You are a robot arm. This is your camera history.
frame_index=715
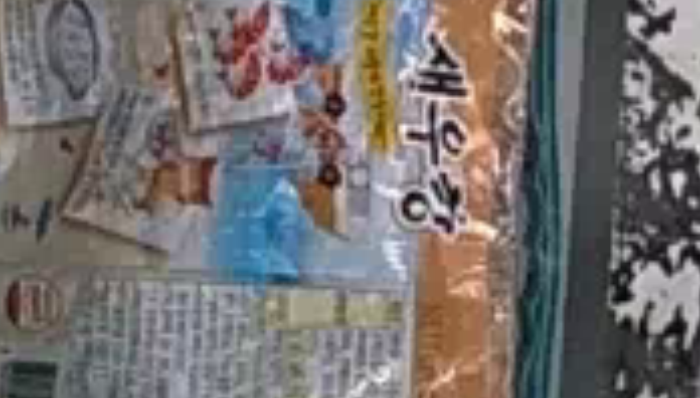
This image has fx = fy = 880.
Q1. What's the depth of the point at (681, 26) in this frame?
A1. 1.72 m.

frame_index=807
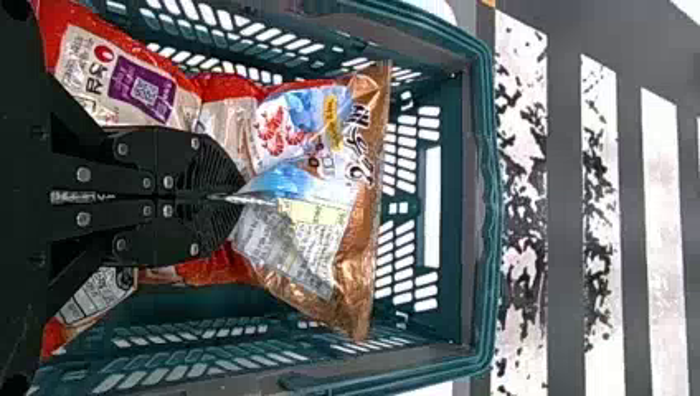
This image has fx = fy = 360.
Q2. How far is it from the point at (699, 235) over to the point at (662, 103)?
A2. 1.06 m.

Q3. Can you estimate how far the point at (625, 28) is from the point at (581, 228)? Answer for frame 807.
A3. 1.44 m.

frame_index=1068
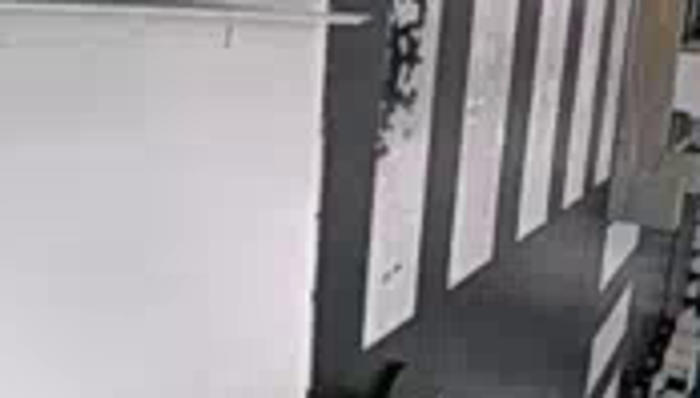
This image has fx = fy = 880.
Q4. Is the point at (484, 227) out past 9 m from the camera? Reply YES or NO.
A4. NO.

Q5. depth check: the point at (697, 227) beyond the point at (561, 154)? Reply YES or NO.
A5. YES.

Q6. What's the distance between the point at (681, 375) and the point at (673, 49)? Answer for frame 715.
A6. 0.69 m.

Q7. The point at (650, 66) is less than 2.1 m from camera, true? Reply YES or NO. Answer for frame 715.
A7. YES.

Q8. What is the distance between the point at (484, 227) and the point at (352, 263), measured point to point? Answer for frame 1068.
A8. 1.24 m.

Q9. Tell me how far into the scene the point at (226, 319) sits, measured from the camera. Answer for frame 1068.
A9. 0.70 m.

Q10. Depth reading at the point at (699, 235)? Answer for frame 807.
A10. 2.69 m.

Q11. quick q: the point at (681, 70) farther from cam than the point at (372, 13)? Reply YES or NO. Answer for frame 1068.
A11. YES.

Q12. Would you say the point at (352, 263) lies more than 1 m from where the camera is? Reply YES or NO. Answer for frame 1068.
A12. YES.

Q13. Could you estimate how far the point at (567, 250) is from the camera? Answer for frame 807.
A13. 1.83 m.

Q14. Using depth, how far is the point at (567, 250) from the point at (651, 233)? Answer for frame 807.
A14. 0.97 m.

